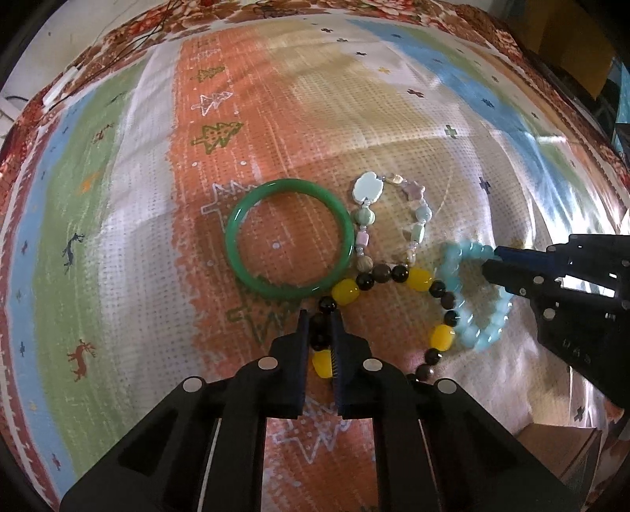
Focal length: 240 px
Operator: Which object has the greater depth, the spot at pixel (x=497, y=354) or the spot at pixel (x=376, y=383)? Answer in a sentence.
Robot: Depth comparison of the spot at pixel (x=497, y=354) and the spot at pixel (x=376, y=383): the farther is the spot at pixel (x=497, y=354).
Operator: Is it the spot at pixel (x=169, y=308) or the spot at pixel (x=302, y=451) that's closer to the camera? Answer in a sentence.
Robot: Comparing the spot at pixel (x=169, y=308) and the spot at pixel (x=302, y=451), the smaller distance from the camera belongs to the spot at pixel (x=302, y=451).
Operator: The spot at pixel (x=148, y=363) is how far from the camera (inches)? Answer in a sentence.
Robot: Relative to the camera, the spot at pixel (x=148, y=363) sits at a depth of 3.9 inches.
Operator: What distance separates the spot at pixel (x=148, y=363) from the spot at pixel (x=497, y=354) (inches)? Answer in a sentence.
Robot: The spot at pixel (x=148, y=363) and the spot at pixel (x=497, y=354) sit about 8.1 inches from each other.
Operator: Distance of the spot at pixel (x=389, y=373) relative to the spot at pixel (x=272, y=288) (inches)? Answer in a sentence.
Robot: Measured point to point, the spot at pixel (x=272, y=288) and the spot at pixel (x=389, y=373) are 2.9 inches apart.
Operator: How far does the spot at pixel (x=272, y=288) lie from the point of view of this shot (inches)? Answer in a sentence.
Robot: The spot at pixel (x=272, y=288) lies at roughly 4.8 inches from the camera.
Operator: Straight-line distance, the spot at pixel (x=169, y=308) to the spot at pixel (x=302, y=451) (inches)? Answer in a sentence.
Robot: As the crow flies, the spot at pixel (x=169, y=308) to the spot at pixel (x=302, y=451) is 4.0 inches.
